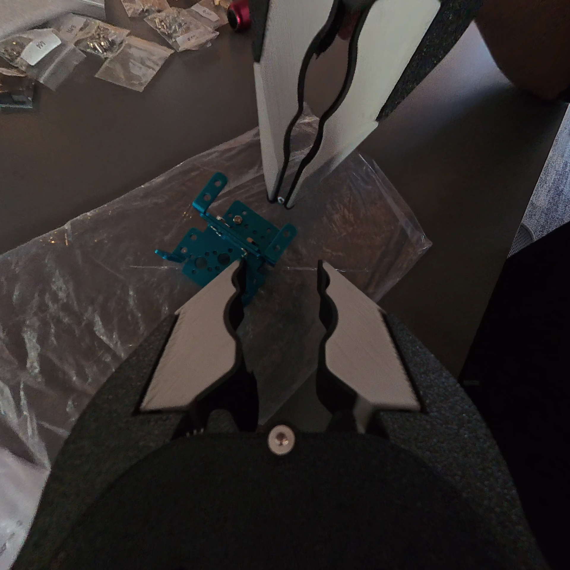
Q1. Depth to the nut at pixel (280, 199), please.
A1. 15.8 centimetres

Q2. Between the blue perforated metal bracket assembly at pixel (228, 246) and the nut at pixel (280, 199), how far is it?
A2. 4.6 centimetres

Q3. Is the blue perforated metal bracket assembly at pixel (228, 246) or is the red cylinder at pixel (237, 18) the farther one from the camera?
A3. the red cylinder

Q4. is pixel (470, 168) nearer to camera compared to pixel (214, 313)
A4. no

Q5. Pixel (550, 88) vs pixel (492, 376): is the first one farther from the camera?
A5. yes

